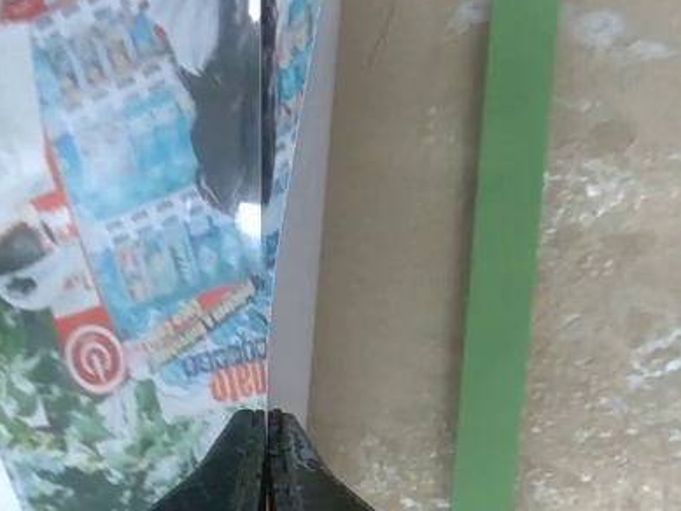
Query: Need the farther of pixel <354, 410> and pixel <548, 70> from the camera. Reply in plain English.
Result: Pixel <354, 410>, by depth.
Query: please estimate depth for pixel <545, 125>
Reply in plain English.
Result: Depth: 250 millimetres.
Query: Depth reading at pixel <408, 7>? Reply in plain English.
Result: Pixel <408, 7> sits about 270 millimetres away.
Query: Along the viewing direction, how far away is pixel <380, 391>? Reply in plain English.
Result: Depth: 289 millimetres.
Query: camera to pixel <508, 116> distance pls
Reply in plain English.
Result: It's 252 millimetres away.
